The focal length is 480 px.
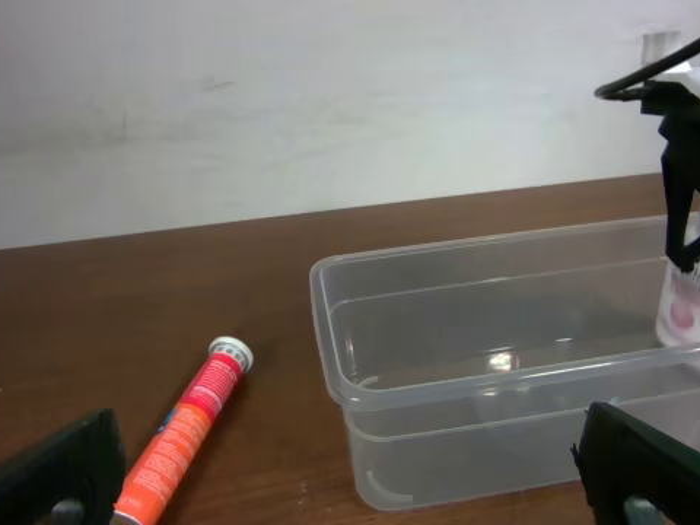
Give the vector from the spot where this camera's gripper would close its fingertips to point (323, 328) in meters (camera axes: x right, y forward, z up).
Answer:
(-0.015, 0.156, -0.001)

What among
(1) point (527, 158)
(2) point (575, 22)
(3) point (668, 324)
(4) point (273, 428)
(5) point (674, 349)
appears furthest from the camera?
(1) point (527, 158)

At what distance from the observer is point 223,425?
324mm

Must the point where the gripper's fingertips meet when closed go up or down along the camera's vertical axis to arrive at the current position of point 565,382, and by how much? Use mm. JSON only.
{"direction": "down", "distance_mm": 23}

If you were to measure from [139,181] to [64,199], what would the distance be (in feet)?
0.305

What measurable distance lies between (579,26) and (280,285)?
1.604ft

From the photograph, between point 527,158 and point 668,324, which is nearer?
point 668,324

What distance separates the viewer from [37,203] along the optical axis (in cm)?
58.1

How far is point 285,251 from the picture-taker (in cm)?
54.4

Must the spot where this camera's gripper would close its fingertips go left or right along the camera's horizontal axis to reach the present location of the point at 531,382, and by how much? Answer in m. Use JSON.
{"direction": "right", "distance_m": 0.084}

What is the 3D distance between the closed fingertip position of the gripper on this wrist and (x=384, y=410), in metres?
0.122

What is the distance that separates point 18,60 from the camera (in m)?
0.512

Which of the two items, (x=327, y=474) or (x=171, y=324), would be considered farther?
(x=171, y=324)

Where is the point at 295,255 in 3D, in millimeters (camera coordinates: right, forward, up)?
(-61, 535, 7)

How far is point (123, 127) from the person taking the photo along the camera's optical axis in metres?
0.557

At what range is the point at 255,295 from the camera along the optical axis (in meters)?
0.466

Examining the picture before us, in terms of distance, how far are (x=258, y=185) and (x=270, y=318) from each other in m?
0.240

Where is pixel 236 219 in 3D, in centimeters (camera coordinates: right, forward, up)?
(-15.0, 63.0, 5.7)

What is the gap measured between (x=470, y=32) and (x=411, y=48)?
2.92 inches

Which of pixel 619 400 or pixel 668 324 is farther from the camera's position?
pixel 668 324

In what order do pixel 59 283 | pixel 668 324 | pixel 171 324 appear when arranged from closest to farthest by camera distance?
1. pixel 668 324
2. pixel 171 324
3. pixel 59 283

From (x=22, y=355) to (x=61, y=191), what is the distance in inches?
9.87

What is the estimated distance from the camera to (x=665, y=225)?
334 millimetres

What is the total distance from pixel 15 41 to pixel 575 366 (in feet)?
2.008

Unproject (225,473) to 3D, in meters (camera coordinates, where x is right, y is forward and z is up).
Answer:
(-0.077, 0.290, -0.129)

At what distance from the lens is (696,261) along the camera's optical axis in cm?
30.5

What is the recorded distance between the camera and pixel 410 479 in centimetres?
24.7
